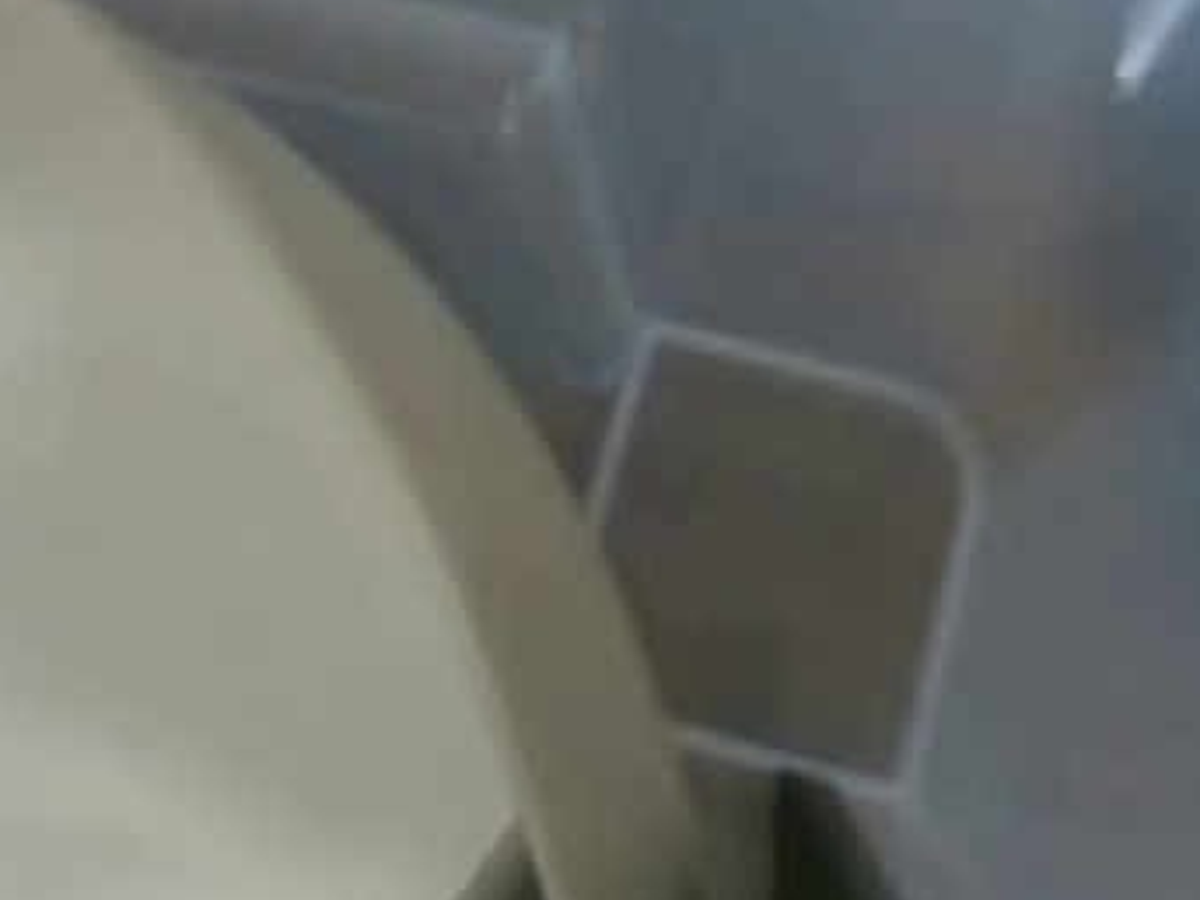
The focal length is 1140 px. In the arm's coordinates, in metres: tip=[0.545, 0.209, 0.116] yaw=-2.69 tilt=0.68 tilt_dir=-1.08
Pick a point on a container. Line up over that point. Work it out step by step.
Container: pixel (851, 397)
Where the gripper would land: (669, 772)
Error right in the image ≈ 0.036 m
Error up in the image ≈ 0.072 m
Image right, in the arm's axes = (cos(yaw), sin(yaw)) = (cos(-2.69), sin(-2.69)) = (-0.900, -0.436)
Image up, in the arm's axes = (-sin(yaw), cos(yaw)) = (0.436, -0.900)
Move = error right × image right + error up × image up = 0.036 × (-0.900, -0.436) + 0.072 × (0.436, -0.900) = (-0.001, -0.080) m
Target = tip + move = (0.545, 0.209) + (-0.001, -0.080) = (0.544, 0.129) m
Length of the move = √((-0.001)² + (-0.080)²) = 0.080 m
Lined up already (within 0.02 m)? 0.080 ≥ 0.02, so no
